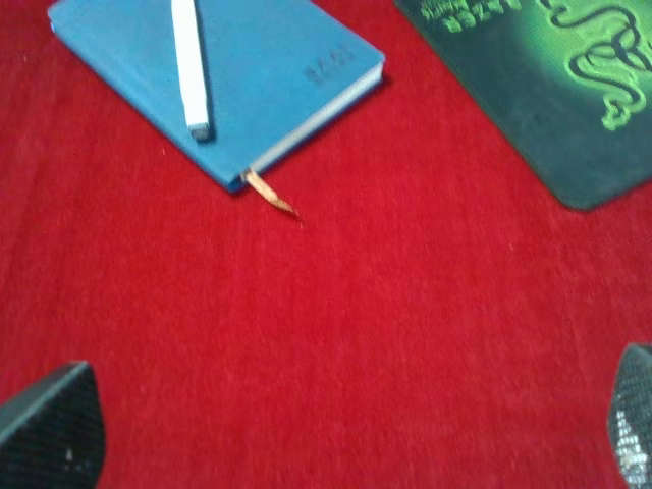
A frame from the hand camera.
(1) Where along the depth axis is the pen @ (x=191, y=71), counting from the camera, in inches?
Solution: 16.8 in
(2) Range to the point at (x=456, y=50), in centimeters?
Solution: 47.8 cm
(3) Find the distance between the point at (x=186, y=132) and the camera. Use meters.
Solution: 0.410 m
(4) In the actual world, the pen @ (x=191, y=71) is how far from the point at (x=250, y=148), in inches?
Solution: 2.8 in
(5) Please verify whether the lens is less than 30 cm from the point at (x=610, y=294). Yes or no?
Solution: No
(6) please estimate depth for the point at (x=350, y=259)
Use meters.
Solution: 0.385 m
